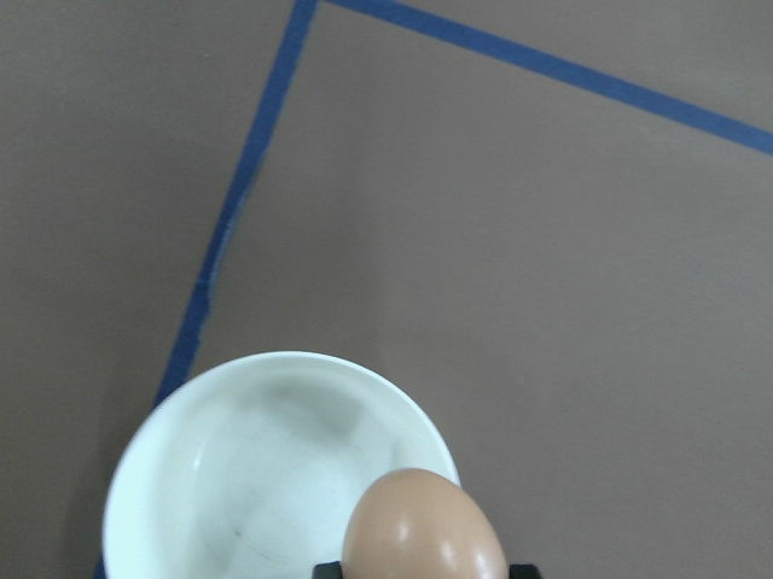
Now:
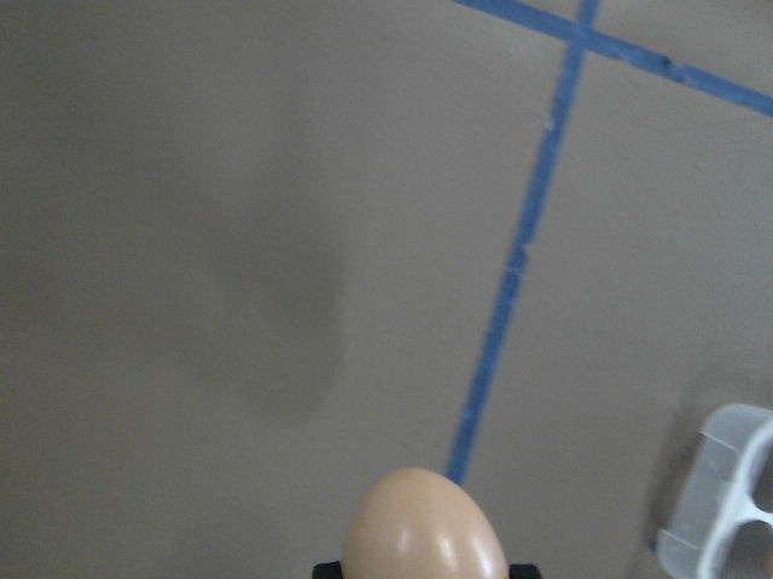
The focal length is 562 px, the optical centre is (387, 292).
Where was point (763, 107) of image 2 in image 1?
out of view
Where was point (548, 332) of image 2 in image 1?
out of view
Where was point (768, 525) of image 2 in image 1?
out of view
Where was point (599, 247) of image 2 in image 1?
out of view
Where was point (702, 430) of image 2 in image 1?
out of view
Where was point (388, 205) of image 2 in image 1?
out of view
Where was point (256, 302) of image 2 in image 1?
out of view
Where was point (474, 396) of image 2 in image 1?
out of view
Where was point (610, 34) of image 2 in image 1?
out of view
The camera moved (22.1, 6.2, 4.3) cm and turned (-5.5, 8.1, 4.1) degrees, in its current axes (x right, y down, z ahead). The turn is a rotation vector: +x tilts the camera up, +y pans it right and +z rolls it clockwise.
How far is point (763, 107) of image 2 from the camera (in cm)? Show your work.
In image 1: out of view, so can't triangulate
Depth ≈ 28.6 cm
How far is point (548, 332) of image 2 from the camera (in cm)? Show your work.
In image 1: out of view, so can't triangulate
Depth ≈ 26.9 cm
